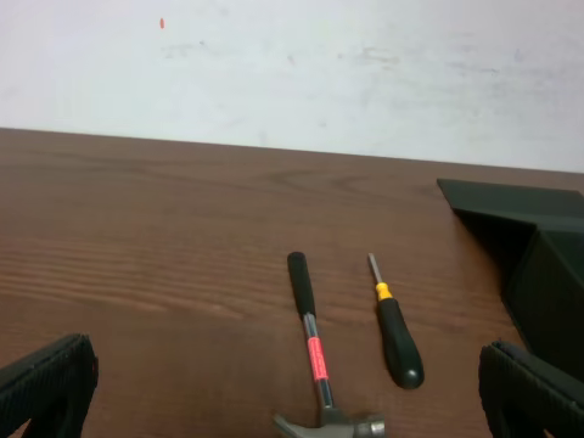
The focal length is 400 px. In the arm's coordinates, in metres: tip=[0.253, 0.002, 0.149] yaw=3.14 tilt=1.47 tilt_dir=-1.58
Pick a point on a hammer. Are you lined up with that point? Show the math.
Hammer: pixel (312, 347)
Going straight down, the gripper lands: below the image
Offset right in the image ≈ 0.026 m
Offset up in the image ≈ 0.130 m
Image right, in the arm's axes = (cos(yaw), sin(yaw)) = (cos(3.14), sin(3.14)) = (-1.000, 0.002)
Image up, in the arm's axes = (-sin(yaw), cos(yaw)) = (-0.002, -1.000)
Move = offset right × image right + offset up × image up = 0.026 × (-1.000, 0.002) + 0.130 × (-0.002, -1.000) = (-0.026, -0.130) m
Target = tip + move = (0.253, 0.002) + (-0.026, -0.130) = (0.227, -0.128) m
Length of the move = √((-0.026)² + (-0.130)²) = 0.133 m
Lined up (within 0.02 m)? 0.133 ≥ 0.02, so no
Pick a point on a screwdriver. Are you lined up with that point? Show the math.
Screwdriver: pixel (394, 335)
Going straight down, the gripper lands: below the image
Offset right in the image ≈ 0.088 m
Offset up in the image ≈ 0.142 m
Image right, in the arm's axes = (cos(yaw), sin(yaw)) = (cos(3.14), sin(3.14)) = (-1.000, 0.002)
Image up, in the arm's axes = (-sin(yaw), cos(yaw)) = (-0.002, -1.000)
Move = offset right × image right + offset up × image up = 0.088 × (-1.000, 0.002) + 0.142 × (-0.002, -1.000) = (-0.088, -0.142) m
Target = tip + move = (0.253, 0.002) + (-0.088, -0.142) = (0.165, -0.140) m
Length of the move = √((-0.088)² + (-0.142)²) = 0.167 m
Lined up (within 0.02 m)? 0.167 ≥ 0.02, so no
